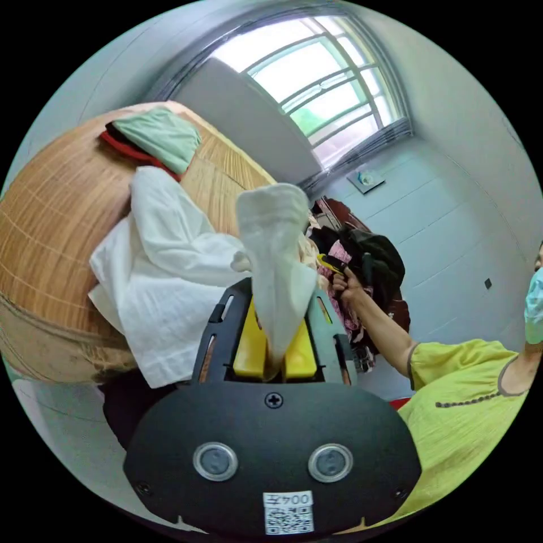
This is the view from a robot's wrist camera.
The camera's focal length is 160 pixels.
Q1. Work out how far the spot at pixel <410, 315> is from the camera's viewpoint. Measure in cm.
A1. 148.1

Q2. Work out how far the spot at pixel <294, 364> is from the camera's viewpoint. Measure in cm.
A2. 6.5

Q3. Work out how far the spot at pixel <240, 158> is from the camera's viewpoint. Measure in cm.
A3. 109.5

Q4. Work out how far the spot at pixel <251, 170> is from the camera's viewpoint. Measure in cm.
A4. 116.3

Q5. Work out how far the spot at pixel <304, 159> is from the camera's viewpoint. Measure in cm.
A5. 216.7

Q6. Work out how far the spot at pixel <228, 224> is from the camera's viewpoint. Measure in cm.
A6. 52.7

